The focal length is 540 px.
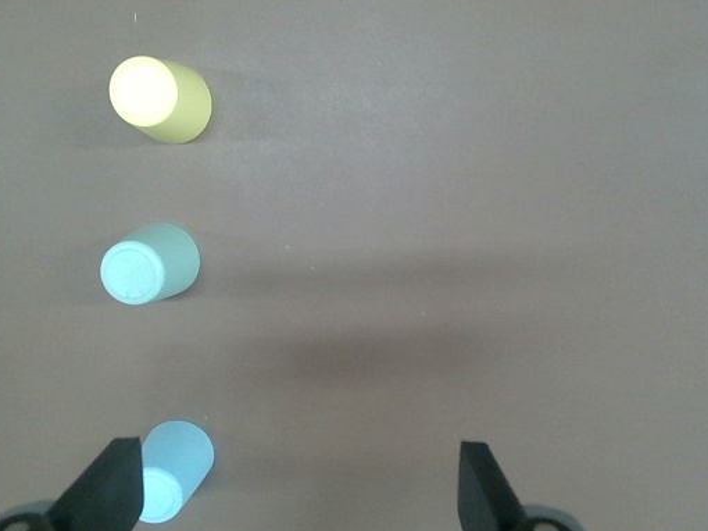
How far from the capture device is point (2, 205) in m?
0.53

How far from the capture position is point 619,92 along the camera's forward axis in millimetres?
521

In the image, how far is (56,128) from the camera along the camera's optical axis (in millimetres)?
516

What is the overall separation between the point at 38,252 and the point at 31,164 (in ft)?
0.29

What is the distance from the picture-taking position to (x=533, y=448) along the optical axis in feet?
1.91

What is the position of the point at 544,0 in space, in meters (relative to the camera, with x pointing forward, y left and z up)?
(0.506, -0.181, 0.251)

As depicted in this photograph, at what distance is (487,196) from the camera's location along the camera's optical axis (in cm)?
53.6

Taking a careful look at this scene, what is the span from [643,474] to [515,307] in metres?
0.24

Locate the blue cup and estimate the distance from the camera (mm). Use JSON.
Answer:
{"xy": [177, 471], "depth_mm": 503}

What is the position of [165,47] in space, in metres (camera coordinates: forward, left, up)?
(0.506, 0.181, 0.208)

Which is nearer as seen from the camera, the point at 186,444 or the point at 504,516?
the point at 504,516

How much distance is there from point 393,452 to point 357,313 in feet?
0.52

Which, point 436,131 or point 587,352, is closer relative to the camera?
point 436,131

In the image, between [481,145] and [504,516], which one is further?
[481,145]

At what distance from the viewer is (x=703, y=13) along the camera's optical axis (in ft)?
1.68

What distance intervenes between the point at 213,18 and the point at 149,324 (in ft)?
1.02

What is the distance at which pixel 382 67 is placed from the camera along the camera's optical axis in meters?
0.51

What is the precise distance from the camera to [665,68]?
20.42 inches
